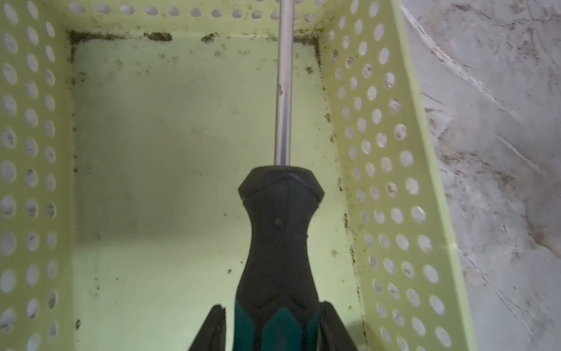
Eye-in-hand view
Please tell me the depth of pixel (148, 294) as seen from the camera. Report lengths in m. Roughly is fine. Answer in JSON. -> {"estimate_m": 0.16}
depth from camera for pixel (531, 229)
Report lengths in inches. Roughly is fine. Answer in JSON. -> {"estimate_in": 10}
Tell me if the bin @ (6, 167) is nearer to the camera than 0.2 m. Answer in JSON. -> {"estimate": true}
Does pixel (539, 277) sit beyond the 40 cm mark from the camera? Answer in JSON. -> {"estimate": false}
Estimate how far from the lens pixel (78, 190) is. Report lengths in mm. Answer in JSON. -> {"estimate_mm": 159}
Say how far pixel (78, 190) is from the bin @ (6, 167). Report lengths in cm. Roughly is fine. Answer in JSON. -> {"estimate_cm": 5}
